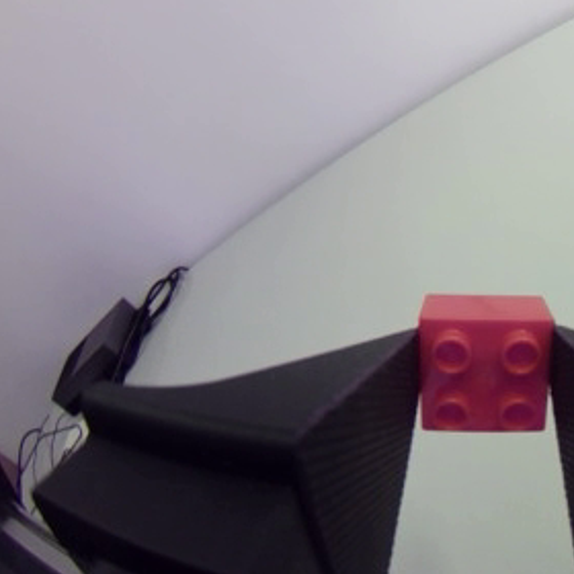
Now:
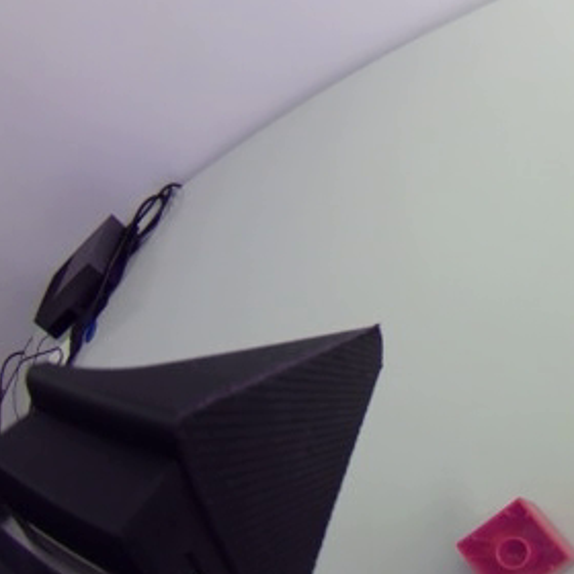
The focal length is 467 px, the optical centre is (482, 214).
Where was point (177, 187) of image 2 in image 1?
[184, 270]
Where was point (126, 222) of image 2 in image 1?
[137, 305]
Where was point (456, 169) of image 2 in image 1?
[439, 242]
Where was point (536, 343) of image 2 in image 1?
hidden
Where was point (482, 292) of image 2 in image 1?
hidden
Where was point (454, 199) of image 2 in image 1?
[439, 271]
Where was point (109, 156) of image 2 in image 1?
[117, 241]
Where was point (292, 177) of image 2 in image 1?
[292, 257]
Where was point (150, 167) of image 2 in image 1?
[156, 249]
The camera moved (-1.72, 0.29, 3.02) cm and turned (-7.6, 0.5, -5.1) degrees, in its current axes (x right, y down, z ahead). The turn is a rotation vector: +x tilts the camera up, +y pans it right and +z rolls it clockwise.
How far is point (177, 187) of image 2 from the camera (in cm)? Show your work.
Match in image 1: (184, 270)
Lens distortion: too large to triangulate
Depth ≈ 61.4 cm
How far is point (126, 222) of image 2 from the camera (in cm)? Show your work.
Match in image 1: (137, 305)
Lens distortion: too large to triangulate
Depth ≈ 65.6 cm
